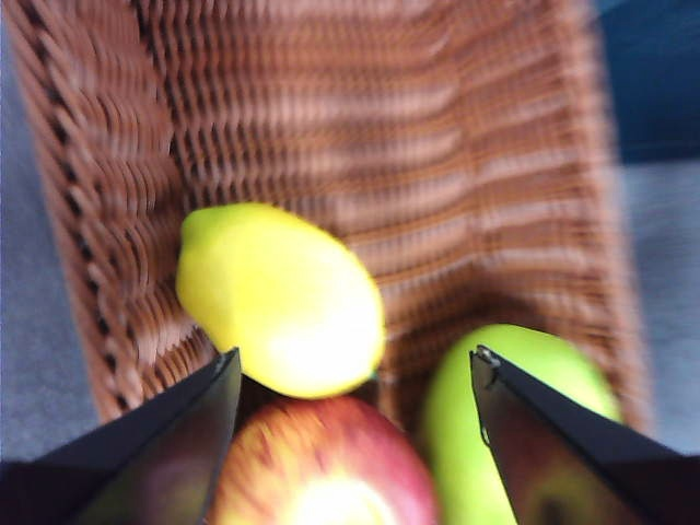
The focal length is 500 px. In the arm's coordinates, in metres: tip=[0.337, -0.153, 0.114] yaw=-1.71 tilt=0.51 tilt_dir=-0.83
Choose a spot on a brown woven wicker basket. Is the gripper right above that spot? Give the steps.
Brown woven wicker basket: at (362, 142)
Where the gripper would land: (320, 357)
Offset right in the picture ≈ 0.033 m
Offset up in the picture ≈ 0.086 m
Picture right, in the arm's axes = (cos(yaw), sin(yaw)) = (cos(-1.71), sin(-1.71)) = (-0.139, -0.990)
Picture up, in the arm's axes = (-sin(yaw), cos(yaw)) = (0.990, -0.139)
Move = offset right · picture right + offset up · picture up = 0.033 · (-0.139, -0.990) + 0.086 · (0.990, -0.139) = (0.081, -0.045) m
New position = tip + move = (0.337, -0.153) + (0.081, -0.045) = (0.418, -0.198) m
Distance to move = √(0.081² + (-0.045)²) = 0.093 m
Lined up (within 0.02 m)? 0.093 ≥ 0.02, so no
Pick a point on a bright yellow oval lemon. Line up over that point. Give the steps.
Bright yellow oval lemon: at (279, 301)
Where the gripper would land: (320, 357)
Offset right in the picture ≈ -0.014 m
Offset up in the picture ≈ 0.018 m
Picture right, in the arm's axes = (cos(yaw), sin(yaw)) = (cos(-1.71), sin(-1.71)) = (-0.139, -0.990)
Picture up, in the arm's axes = (-sin(yaw), cos(yaw)) = (0.990, -0.139)
Move = offset right · picture right + offset up · picture up = -0.014 · (-0.139, -0.990) + 0.018 · (0.990, -0.139) = (0.020, 0.011) m
New position = tip + move = (0.337, -0.153) + (0.020, 0.011) = (0.357, -0.142) m
Distance to move = √(0.020² + 0.011²) = 0.023 m
Already lined up (within 0.02 m)? 0.023 ≥ 0.02, so no
